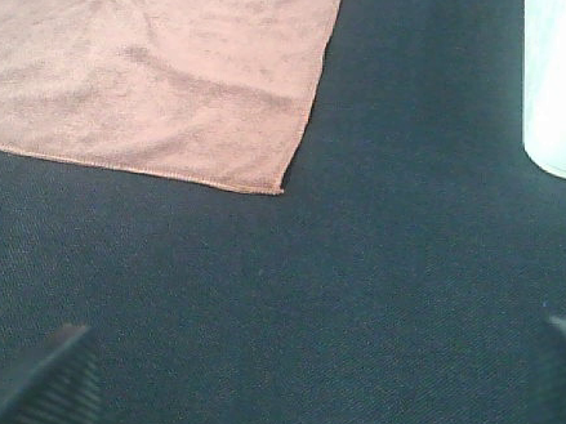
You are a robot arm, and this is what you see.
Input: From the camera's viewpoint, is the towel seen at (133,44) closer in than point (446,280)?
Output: No
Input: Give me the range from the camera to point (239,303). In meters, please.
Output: Approx. 0.406 m
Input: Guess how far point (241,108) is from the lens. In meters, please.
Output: Approx. 0.511 m
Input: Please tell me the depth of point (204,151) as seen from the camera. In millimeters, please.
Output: Approx. 482 mm
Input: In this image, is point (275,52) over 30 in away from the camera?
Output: No
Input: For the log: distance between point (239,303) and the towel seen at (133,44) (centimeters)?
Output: Approx. 26.9 cm
